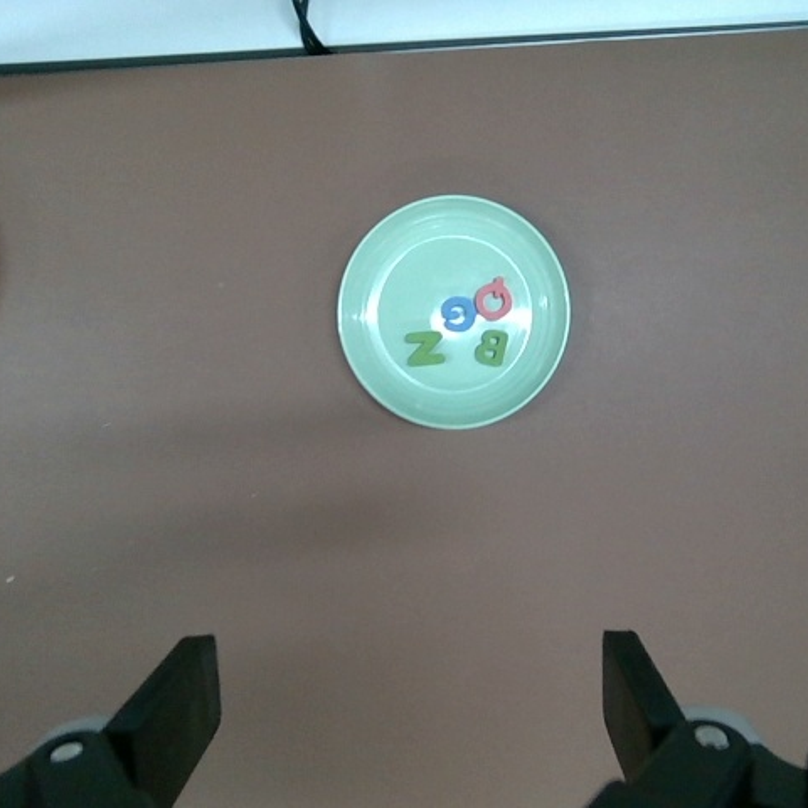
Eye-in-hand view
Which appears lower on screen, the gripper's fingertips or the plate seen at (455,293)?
the gripper's fingertips

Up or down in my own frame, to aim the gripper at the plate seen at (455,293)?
up

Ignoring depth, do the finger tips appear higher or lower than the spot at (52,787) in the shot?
higher

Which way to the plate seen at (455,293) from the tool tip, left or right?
right

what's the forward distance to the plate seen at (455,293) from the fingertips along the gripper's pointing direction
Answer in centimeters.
42.0 cm

